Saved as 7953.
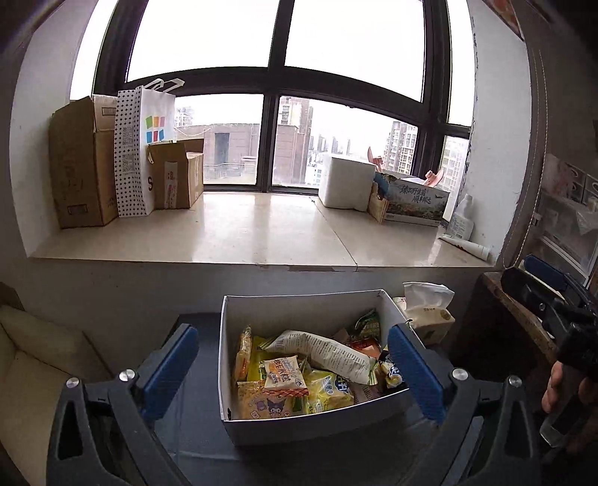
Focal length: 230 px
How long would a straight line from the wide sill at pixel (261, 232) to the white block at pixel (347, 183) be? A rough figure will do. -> 38cm.
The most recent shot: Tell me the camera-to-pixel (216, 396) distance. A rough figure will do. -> 31cm.
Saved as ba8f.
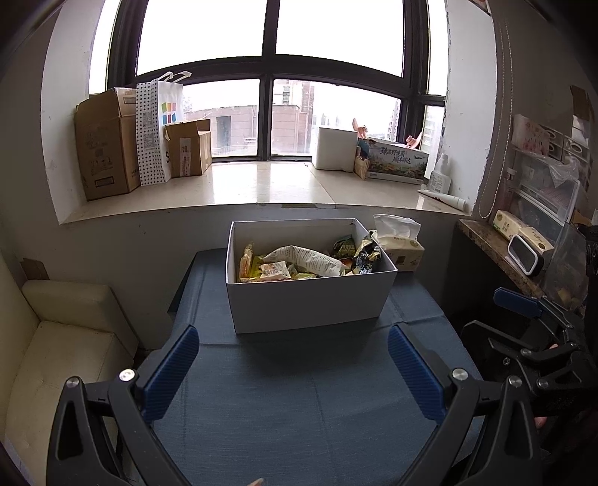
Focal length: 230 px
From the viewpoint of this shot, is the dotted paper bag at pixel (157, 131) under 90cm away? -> Yep.
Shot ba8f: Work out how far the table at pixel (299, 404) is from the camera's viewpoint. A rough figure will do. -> 29cm.
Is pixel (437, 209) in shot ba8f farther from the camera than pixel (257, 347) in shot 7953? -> Yep.
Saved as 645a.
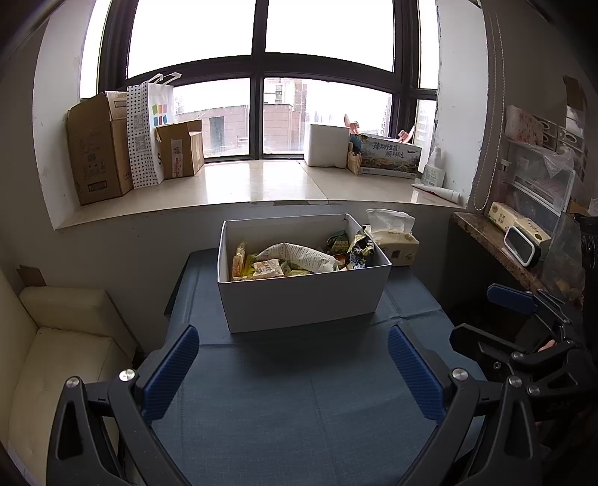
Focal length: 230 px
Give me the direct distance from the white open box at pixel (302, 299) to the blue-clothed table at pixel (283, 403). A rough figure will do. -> 17cm.
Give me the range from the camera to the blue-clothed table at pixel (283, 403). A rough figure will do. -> 29cm.
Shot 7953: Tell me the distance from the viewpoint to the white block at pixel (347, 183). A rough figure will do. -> 74cm.
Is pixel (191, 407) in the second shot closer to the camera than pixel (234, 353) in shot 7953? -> Yep.
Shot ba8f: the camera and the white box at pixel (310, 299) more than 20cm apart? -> Yep.
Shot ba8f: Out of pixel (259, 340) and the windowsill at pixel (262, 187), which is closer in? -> Pixel (259, 340).
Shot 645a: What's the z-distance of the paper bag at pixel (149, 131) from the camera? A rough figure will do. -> 58cm.
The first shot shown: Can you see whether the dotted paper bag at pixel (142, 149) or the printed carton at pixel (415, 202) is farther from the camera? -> The printed carton.
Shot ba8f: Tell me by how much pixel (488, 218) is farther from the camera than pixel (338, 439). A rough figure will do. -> 39cm.
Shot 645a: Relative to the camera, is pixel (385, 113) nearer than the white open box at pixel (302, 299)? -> Nope.
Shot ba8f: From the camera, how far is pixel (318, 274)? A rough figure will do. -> 44cm.
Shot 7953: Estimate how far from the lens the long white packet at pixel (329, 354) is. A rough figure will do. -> 32cm.
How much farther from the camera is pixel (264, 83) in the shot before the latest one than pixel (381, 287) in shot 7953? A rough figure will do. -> 29cm.
